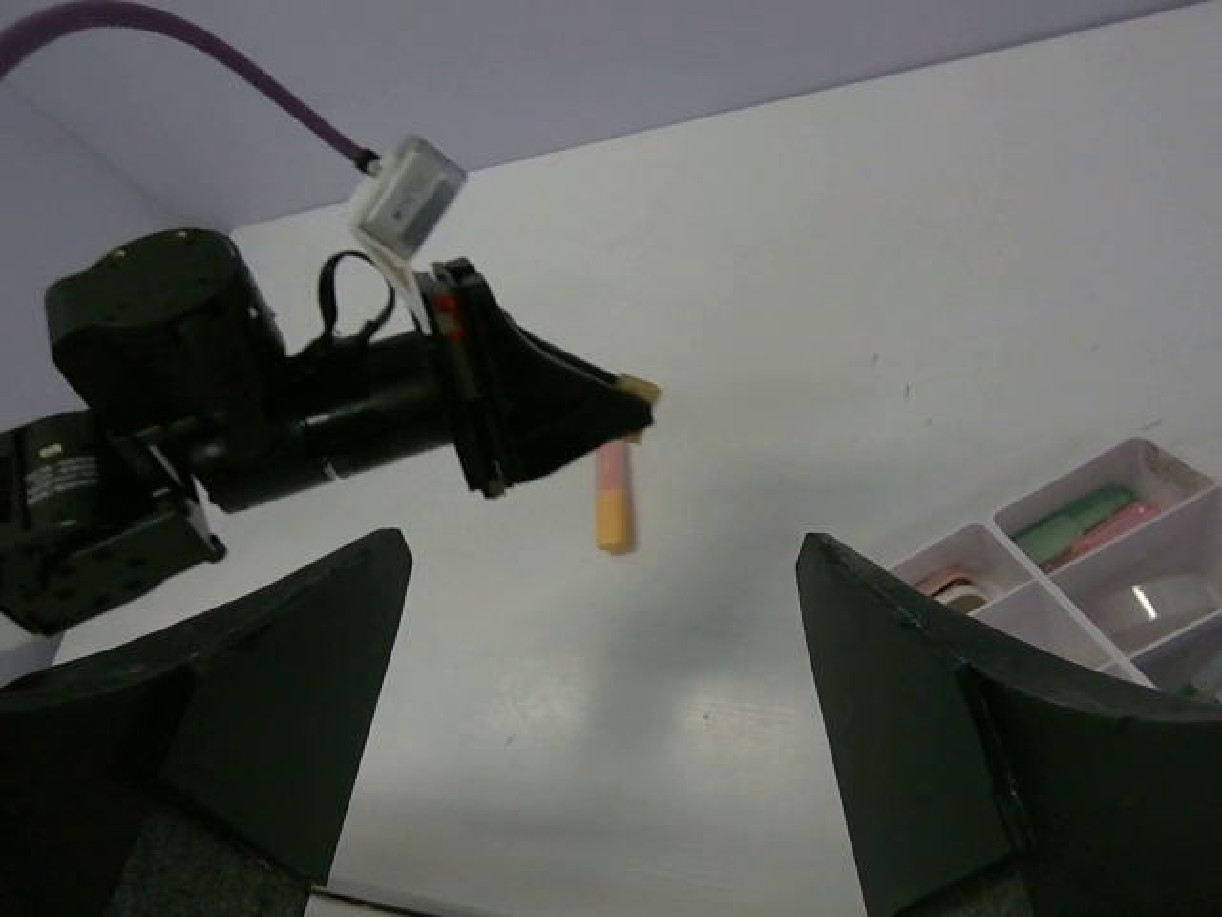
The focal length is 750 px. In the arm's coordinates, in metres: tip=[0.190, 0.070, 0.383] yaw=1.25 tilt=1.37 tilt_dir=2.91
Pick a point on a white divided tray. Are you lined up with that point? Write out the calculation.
White divided tray: at (1062, 610)
Going straight down, the gripper lands at: (860, 745)
Offset right in the picture: about 0.113 m
Offset up in the picture: about 0.047 m
Picture right, in the arm's axes = (cos(yaw), sin(yaw)) = (cos(1.25), sin(1.25)) = (0.315, 0.949)
Picture up, in the arm's axes = (-sin(yaw), cos(yaw)) = (-0.949, 0.315)
Move = offset right * picture right + offset up * picture up = 0.113 * (0.315, 0.949) + 0.047 * (-0.949, 0.315) = (-0.009, 0.122) m
Goal = tip + move = (0.190, 0.070) + (-0.009, 0.122) = (0.181, 0.192) m
Length of the move = sqrt((-0.009)^2 + 0.122^2) = 0.122 m
Lined up (within 0.02 m)? 0.122 >= 0.02, so no
